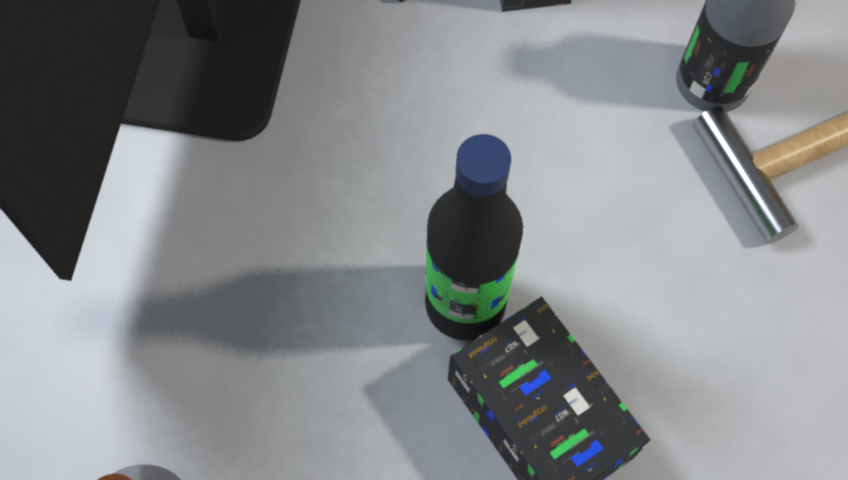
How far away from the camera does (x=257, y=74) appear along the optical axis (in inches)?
34.19

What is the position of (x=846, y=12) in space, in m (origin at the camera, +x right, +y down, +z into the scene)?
(0.352, -0.190, 0.908)

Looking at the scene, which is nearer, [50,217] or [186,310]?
[50,217]

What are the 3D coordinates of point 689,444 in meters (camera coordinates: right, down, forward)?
(0.186, 0.144, 0.765)

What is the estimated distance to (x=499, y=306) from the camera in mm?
750

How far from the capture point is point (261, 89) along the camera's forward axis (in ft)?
2.832

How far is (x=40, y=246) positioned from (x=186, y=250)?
0.167 m

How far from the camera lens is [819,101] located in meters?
0.874

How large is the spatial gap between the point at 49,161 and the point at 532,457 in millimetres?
351

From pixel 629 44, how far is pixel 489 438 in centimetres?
34.9

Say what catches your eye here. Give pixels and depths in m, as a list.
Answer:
- box (544,400): 0.715 m

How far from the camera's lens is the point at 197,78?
0.867 metres

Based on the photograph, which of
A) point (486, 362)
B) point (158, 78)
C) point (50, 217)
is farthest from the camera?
point (158, 78)

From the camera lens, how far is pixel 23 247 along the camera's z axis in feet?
2.689

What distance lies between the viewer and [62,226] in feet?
2.252

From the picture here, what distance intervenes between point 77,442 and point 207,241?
6.77 inches

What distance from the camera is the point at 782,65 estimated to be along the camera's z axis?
34.93 inches

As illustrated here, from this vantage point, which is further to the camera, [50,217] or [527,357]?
[527,357]
